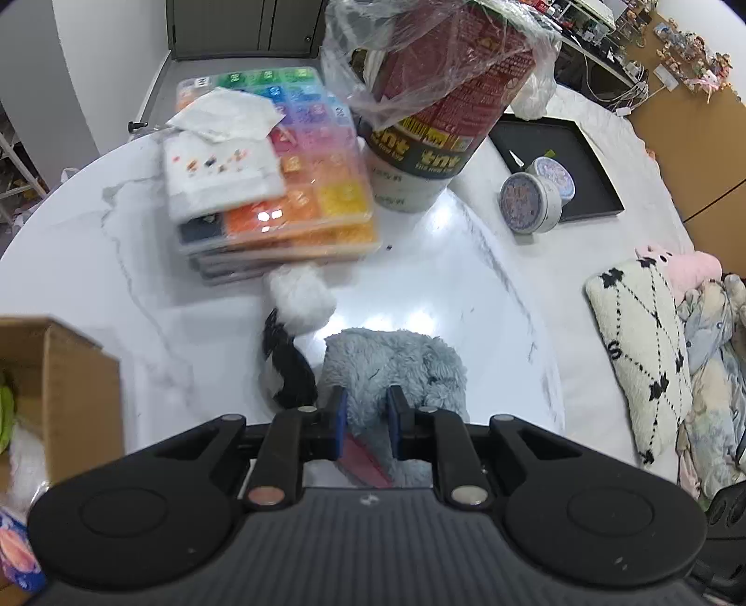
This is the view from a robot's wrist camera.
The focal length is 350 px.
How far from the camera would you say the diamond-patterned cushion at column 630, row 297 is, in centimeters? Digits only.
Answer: 67.3
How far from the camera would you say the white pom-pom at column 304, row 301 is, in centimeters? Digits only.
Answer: 22.3
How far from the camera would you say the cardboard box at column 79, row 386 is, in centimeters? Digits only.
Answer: 12.3
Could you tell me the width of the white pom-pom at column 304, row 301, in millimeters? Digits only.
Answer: 38
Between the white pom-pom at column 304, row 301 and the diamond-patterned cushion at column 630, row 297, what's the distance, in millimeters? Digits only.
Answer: 822
